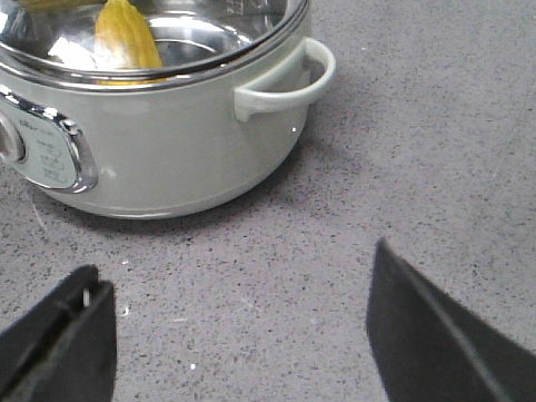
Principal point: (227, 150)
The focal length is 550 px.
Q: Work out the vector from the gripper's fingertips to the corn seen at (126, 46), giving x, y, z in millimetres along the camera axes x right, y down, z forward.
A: (-78, -109, 287)
